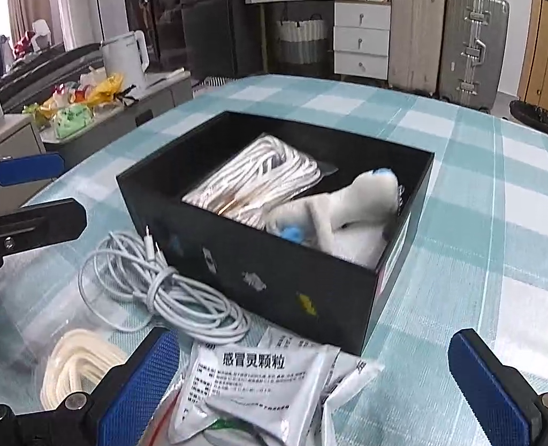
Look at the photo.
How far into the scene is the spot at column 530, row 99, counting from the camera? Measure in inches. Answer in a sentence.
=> The distance from the camera to the spot at column 530, row 99 is 62.7 inches.
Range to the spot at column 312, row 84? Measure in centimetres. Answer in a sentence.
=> The depth of the spot at column 312, row 84 is 55.1 centimetres.
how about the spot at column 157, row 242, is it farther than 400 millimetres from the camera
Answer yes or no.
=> No.
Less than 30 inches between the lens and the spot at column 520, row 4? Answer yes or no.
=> No.
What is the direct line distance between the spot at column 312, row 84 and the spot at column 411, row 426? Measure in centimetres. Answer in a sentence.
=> Measured in 3D, the distance from the spot at column 312, row 84 to the spot at column 411, row 426 is 54.8 centimetres.
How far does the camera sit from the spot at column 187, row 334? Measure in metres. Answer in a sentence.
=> The estimated depth of the spot at column 187, row 334 from the camera is 0.167 metres.
